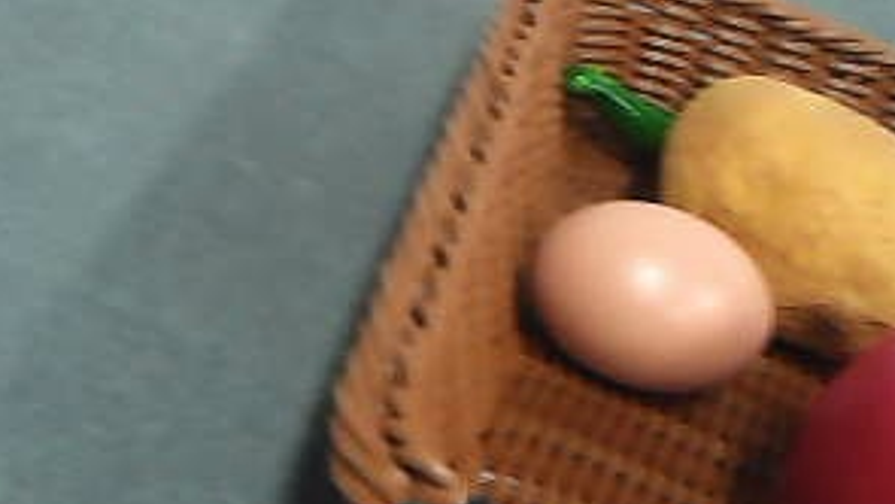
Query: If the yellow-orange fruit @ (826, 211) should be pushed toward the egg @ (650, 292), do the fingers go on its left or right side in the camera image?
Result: right
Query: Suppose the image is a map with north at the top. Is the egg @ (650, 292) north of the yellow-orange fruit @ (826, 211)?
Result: no
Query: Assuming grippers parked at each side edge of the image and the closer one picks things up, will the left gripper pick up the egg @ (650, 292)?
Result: no
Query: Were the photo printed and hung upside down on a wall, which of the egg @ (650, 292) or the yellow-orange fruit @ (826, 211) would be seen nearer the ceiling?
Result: the egg
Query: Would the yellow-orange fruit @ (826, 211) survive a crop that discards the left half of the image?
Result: yes
